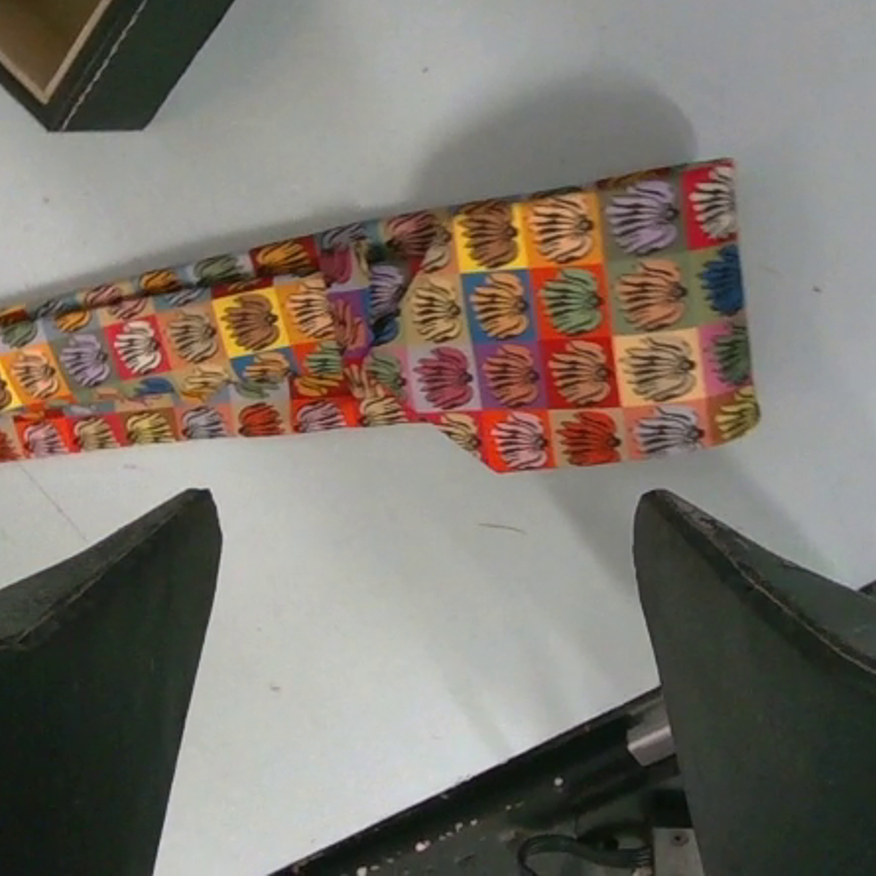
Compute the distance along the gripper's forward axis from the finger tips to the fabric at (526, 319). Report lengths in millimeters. About 92 millimeters.
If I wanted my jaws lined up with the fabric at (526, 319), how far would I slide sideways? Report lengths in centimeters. 2.9 centimeters right.
